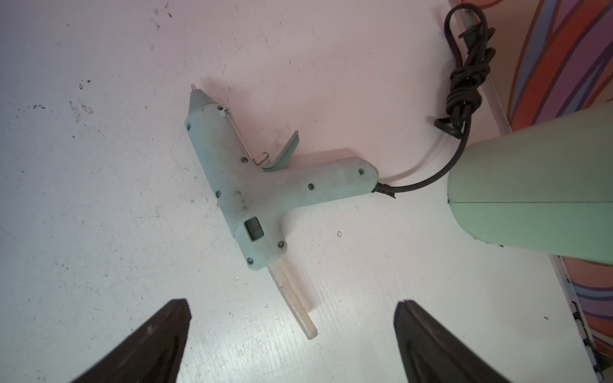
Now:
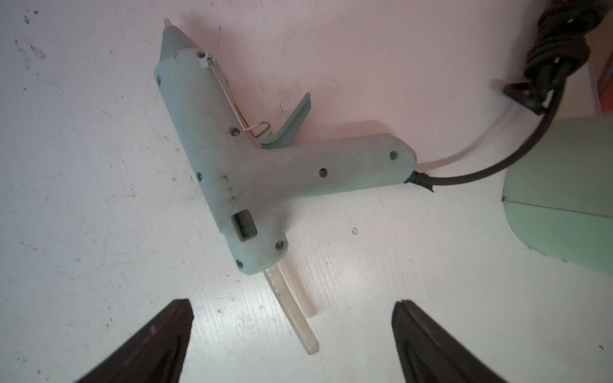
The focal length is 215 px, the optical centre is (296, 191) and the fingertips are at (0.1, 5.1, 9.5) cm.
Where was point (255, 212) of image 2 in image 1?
[262, 218]
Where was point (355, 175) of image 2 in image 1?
[335, 187]
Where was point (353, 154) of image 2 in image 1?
[332, 172]
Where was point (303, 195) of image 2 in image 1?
[297, 205]
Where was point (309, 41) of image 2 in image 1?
[294, 95]
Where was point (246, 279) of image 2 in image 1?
[253, 280]
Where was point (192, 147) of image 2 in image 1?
[212, 172]
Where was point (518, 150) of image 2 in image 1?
[449, 163]
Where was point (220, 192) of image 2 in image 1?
[235, 203]
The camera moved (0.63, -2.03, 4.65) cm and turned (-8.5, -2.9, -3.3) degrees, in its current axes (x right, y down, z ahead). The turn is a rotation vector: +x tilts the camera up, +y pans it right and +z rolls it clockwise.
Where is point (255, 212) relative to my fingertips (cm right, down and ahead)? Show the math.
In image 1: (262, 218)
Lens distortion: small
With the camera's turn undone = (262, 218) rotated by (8.5, 2.9, 3.3) degrees = (273, 184)
Disparity in y = 184 - 212 = -28 px
Pixels from centre = 184 - 191 = -7 px
Depth = (focal length · move down - pixels from centre · move ahead) / disparity = (215 · (-2.03) - (-7) · 4.65) / (-28) = (-436.45 - (-32.55)) / (-28) = -403.9 / (-28) = 14.4 cm
Right of the camera = (x - centre x) · depth / focal length = (255 - 296) · 14.4 / 215 = -2.7 cm
Down from the camera = (y - centre y) · depth / focal length = (212 - 191) · 14.4 / 215 = 1.4 cm
Offset = (right, down, depth) - fingertips = (-2.7, 1.4, 14.4) - (0.1, 5.1, 9.5) = (-2.8, -3.7, 4.9) cm
If I closed now, would that point be between the fingertips? no
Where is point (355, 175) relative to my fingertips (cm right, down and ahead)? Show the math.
In image 1: (335, 187)
Lens distortion: small
With the camera's turn undone = (335, 187) rotated by (8.5, 2.9, 3.3) degrees = (348, 157)
Disparity in y = 157 - 175 = -18 px
Pixels from centre = 157 - 191 = -34 px
Depth = (focal length · move down - pixels from centre · move ahead) / disparity = (215 · (-2.03) - (-34) · 4.65) / (-18) = (-436.45 - (-158.1)) / (-18) = -278.35 / (-18) = 15.5 cm
Right of the camera ≈ 4.3 cm
Down from the camera ≈ -1.0 cm
Offset = (right, down, depth) - fingertips = (4.3, -1.0, 15.5) - (0.1, 5.1, 9.5) = (4.2, -6.1, 6.0) cm
If I closed now, would that point be between the fingertips? no
